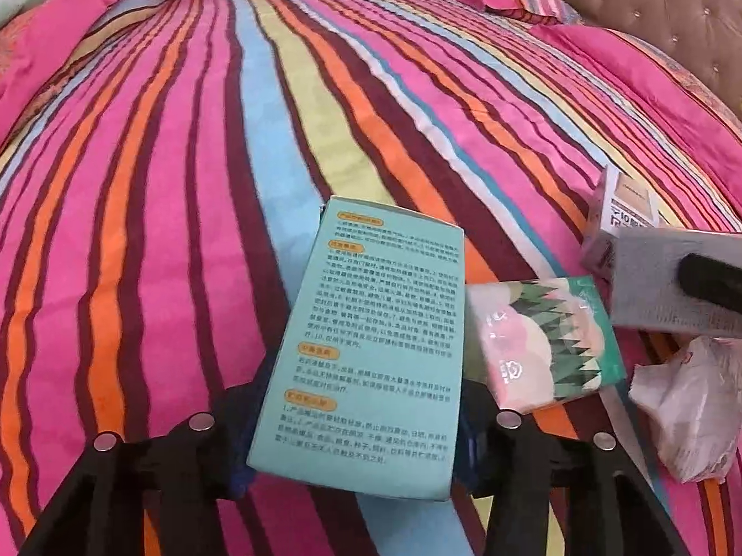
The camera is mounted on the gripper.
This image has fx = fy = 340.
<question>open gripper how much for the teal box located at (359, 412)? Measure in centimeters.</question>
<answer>My estimate is 4.6 centimeters.</answer>
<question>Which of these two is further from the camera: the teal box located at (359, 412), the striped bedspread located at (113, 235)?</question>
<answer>The striped bedspread is further.</answer>
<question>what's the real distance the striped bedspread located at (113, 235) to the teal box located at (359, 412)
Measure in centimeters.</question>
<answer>Roughly 16.0 centimeters in a straight line.</answer>
